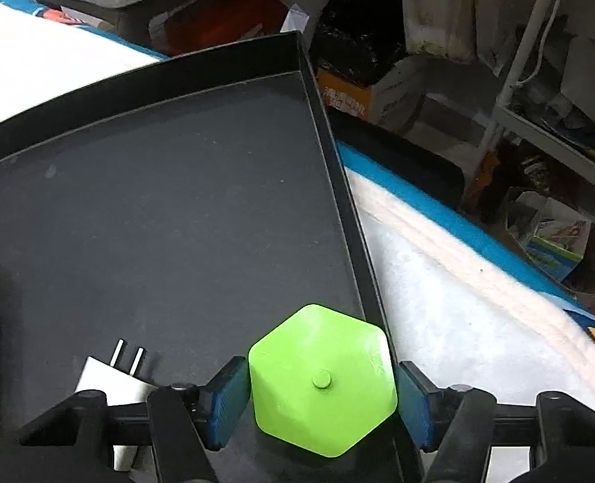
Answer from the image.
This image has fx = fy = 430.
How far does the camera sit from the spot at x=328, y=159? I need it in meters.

0.230

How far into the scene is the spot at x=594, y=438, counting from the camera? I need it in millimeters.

64

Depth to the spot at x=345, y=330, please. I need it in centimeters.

13.3

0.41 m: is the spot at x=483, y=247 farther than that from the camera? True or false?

False

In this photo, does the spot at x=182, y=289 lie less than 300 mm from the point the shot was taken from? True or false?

True

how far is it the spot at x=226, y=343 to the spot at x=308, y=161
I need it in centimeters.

11.1

